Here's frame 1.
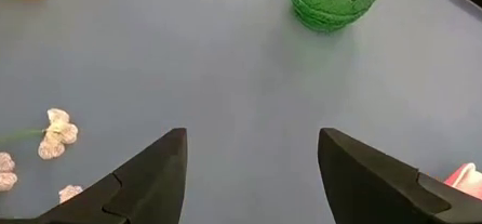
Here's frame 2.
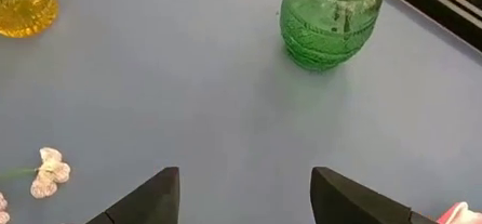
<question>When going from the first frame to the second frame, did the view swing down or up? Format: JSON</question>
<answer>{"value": "up"}</answer>
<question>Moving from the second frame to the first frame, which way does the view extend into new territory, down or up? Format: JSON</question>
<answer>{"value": "down"}</answer>
